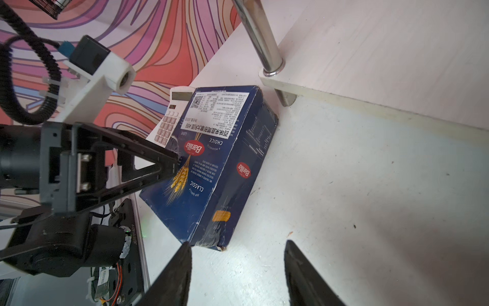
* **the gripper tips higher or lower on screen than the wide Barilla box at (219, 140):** lower
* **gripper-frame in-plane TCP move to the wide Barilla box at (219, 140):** 0.9 in left / 0.1 in up
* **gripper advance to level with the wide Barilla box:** 5.5 in
